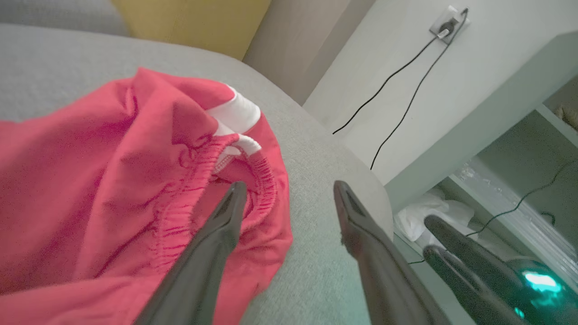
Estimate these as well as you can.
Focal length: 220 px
Q1. dist the surface at (x=300, y=236) to the surface at (x=350, y=210)? (in meters) No need to be exact.
A1. 0.13

Q2. Please report the distance between the lens and the surface at (x=300, y=236). (in meters) No need to be exact.
A2. 0.21

Q3. Out of the surface at (x=350, y=210) and the surface at (x=272, y=70), which is closer in?
A3. surface at (x=350, y=210)

Q4. Give the depth of the surface at (x=179, y=31) relative to the camera. (in meters) No need to be exact.
A4. 0.49

Q5. If I'm looking through this camera, how far away is the surface at (x=132, y=58)? (in meters) No need to be exact.
A5. 0.26

Q6. What's the camera depth reading for the surface at (x=224, y=67)? (in meters) No need to be exact.
A6. 0.42

Q7. What's the length of the vector from the surface at (x=179, y=31) to the surface at (x=272, y=70)? (in meters) No need to be exact.
A7. 0.27

Q8. Please determine how far apart the surface at (x=384, y=264) and the surface at (x=132, y=58) are. (in meters) No need to be exact.
A8. 0.34

